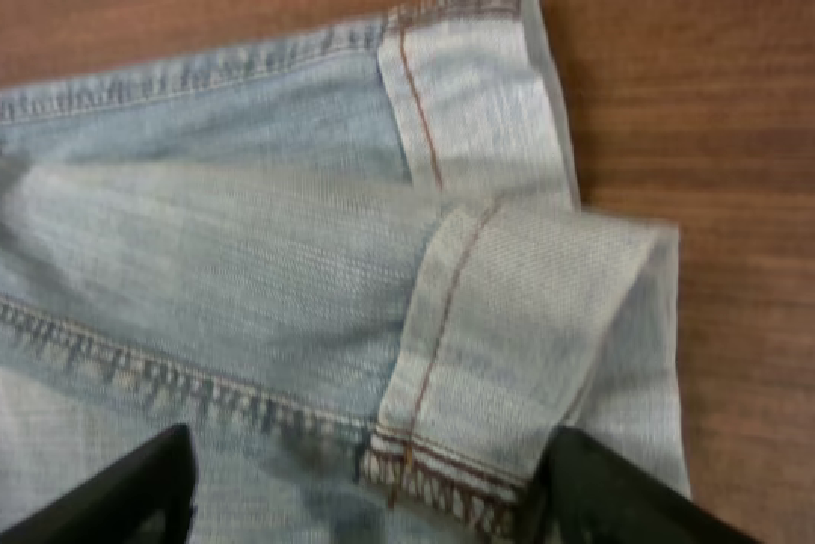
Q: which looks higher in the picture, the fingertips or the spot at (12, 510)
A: the fingertips
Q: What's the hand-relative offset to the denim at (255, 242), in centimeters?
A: 3.2 centimeters to the left / 2.7 centimeters up / 4.2 centimeters forward
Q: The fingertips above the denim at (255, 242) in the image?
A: no
